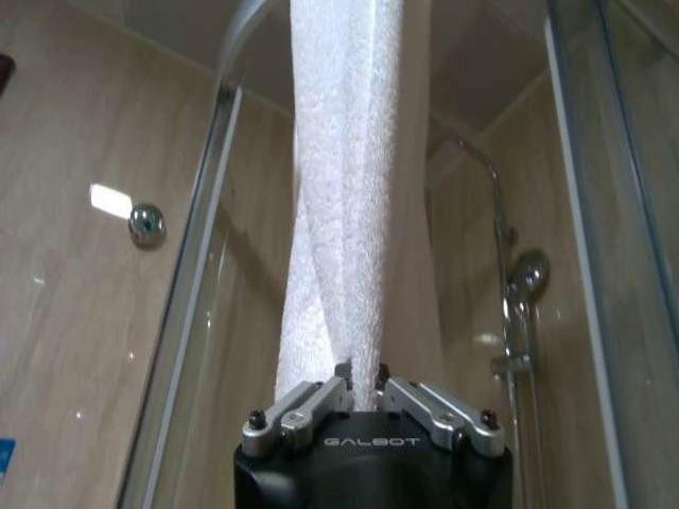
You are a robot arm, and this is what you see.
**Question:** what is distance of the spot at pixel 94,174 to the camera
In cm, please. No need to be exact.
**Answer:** 94cm

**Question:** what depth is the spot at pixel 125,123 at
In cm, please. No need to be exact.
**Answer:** 100cm

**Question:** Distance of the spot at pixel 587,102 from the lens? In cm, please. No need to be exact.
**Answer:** 42cm

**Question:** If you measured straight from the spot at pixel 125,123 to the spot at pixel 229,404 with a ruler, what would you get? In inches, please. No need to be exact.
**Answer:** 27in

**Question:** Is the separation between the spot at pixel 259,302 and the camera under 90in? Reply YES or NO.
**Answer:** YES

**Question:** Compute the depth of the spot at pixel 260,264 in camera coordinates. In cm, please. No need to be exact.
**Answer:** 105cm

